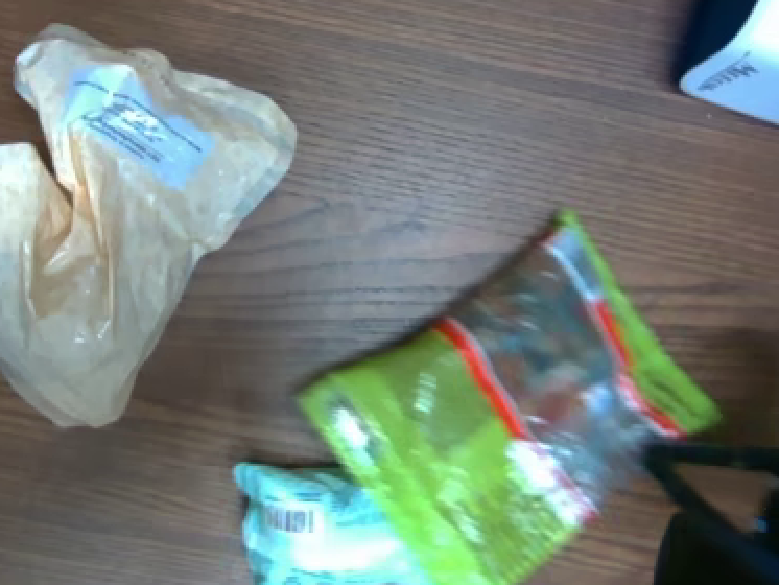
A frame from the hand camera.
(1) Is the green packet less than 400 mm wide from edge to edge? Return a boolean.
Solution: True
(2) which way does the beige bag at column 61, row 255 need to move to get to the green packet? left or right?
Solution: Right.
(3) In this photo, which way must the beige bag at column 61, row 255 travel vertically to reach the green packet: up or down?
Solution: Down.
